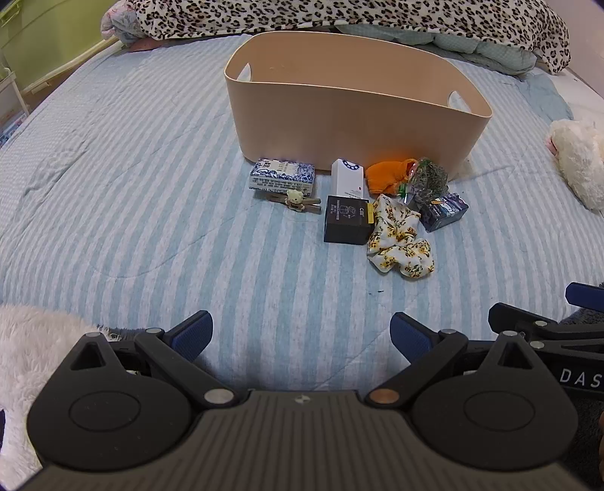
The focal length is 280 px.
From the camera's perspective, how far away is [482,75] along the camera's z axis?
0.549 metres

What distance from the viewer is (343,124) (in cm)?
25.0

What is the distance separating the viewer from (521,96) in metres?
0.516

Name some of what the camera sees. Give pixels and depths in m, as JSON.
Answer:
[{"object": "white box", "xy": [347, 177], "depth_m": 0.285}, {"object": "small bear clip", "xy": [296, 201], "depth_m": 0.275}, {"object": "bedspread", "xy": [150, 188], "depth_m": 0.301}, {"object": "black box", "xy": [347, 224], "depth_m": 0.243}, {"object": "orange cloth", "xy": [386, 175], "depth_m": 0.282}, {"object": "blue-and-white patterned box", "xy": [282, 177], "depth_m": 0.269}]

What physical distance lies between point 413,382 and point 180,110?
0.475m

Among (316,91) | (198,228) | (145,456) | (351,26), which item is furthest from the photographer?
(351,26)

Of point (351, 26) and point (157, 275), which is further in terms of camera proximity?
point (351, 26)

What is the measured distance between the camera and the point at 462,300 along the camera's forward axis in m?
0.233

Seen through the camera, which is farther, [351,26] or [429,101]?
[351,26]

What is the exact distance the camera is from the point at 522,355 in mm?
66

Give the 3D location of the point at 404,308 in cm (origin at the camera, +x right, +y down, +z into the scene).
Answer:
(8.9, 5.4, 23.1)

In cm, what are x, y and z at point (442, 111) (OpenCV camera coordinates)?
(13.2, -12.6, 22.1)

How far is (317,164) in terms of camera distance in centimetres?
30.4

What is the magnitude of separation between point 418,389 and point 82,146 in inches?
21.86

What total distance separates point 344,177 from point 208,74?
0.409m

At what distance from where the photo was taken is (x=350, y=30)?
0.617 metres

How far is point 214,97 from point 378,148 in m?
0.304

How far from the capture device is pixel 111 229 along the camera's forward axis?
0.880 ft
